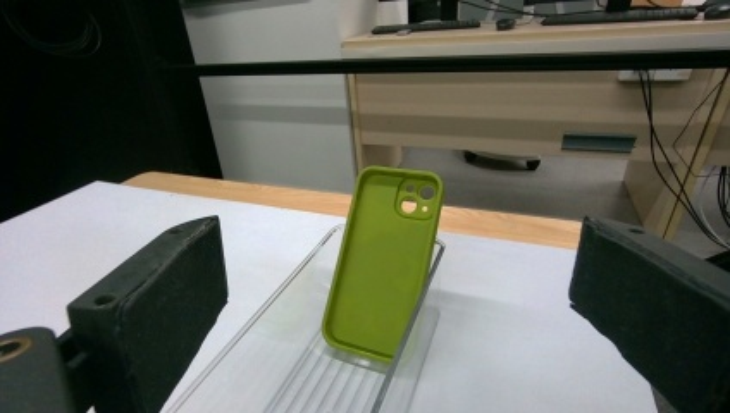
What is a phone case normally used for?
Protecting a phone
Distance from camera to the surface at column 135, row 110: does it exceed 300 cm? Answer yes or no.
no
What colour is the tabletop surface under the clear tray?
White
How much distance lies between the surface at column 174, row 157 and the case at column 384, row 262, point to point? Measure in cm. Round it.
About 154 cm, straight-line.
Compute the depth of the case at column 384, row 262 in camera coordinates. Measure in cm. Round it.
Depth: 30 cm.
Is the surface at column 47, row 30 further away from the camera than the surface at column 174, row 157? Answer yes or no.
no
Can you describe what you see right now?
A green phone case leans inside a clear tray on a white tabletop between two dark gripper fingers, with a wooden desk in the background.
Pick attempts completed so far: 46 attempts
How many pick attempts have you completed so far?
46 attempts
